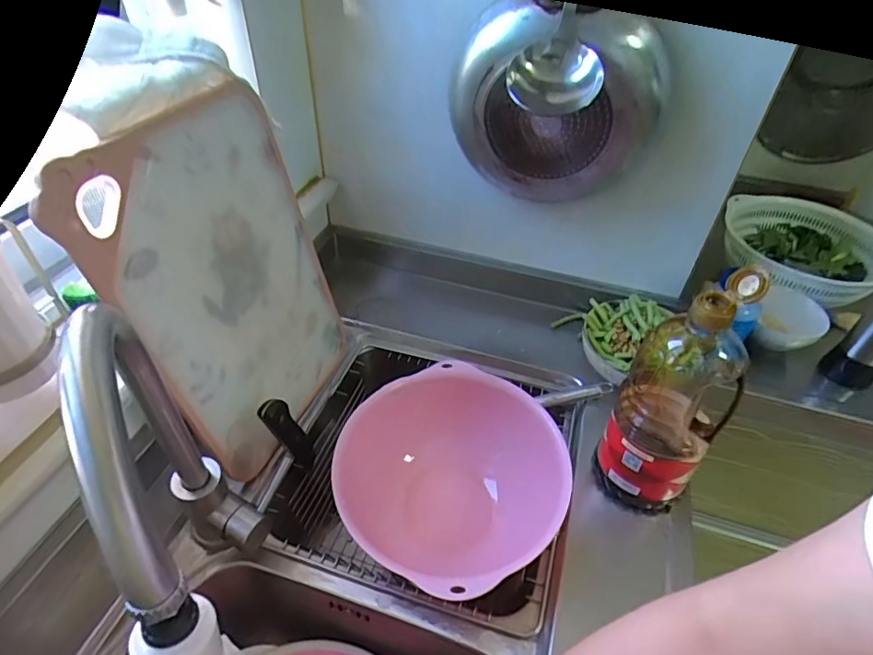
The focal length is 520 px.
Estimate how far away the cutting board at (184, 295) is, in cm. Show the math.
Edges: (45, 166), (270, 459)
Actual span ~ 38.7 cm
Apparent span = sqrt((270 - 45)**2 + (459 - 166)**2) = 369 px
Depth = focal length * actual span / apparent span = 520 * 38.7 / 369 = 54.5 cm
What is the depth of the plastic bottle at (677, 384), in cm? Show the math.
Edges: (752, 265), (628, 504)
Actual span ~ 26.4 cm
Apparent span = sqrt((752 - 628)**2 + (504 - 265)**2) = 269 px
Depth = focal length * actual span / apparent span = 520 * 26.4 / 269 = 51.0 cm
